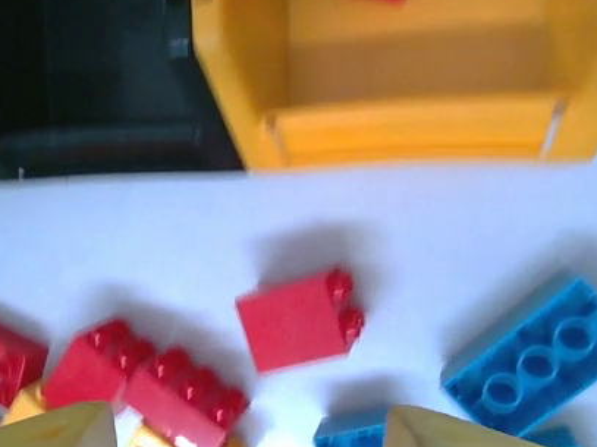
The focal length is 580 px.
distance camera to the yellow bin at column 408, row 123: 20 centimeters.
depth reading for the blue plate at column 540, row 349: 21 centimeters.
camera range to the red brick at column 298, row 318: 22 centimeters.
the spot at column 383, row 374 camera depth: 25 centimeters.
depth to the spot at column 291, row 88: 25 centimeters.
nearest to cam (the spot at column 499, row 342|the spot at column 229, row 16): The spot at column 229, row 16.
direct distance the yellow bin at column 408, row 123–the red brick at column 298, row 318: 8 centimeters.
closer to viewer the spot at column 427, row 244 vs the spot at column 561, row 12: The spot at column 561, row 12.
